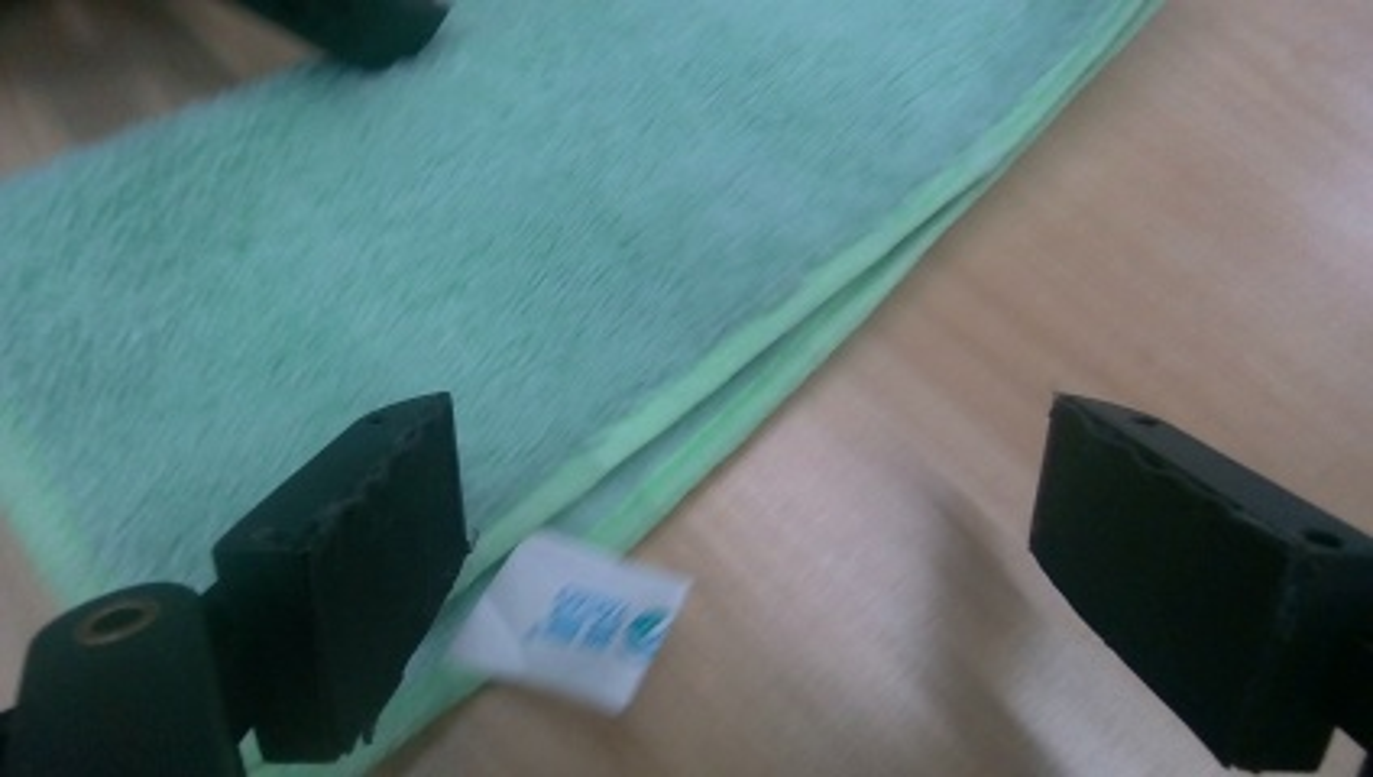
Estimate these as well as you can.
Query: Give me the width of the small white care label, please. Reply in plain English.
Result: The small white care label: about 27 mm.
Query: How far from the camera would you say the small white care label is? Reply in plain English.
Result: 109 mm, roughly.
